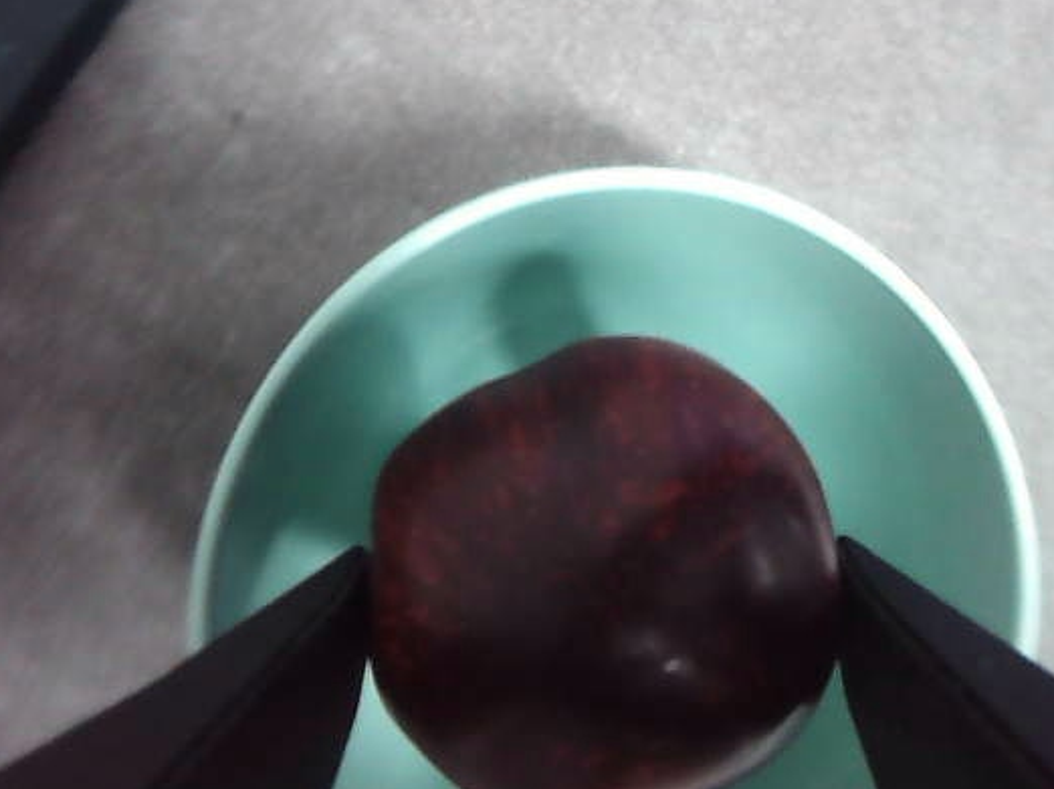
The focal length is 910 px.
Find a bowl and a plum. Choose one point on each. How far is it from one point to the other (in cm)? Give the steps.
Bowl: pixel (703, 261), depth ~ 14.9 cm
Plum: pixel (604, 584), depth ~ 9.7 cm
Offset across the image ~ 4.2 cm
Depth offset = 14.9 - 9.7 = 5.2 cm
Total distance = sqrt(offset across the image**2 + depth offset**2) = sqrt(4.2**2 + 5.2**2) = 6.7 cm
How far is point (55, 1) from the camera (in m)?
0.165
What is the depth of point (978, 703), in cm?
8.2
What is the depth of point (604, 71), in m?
0.187
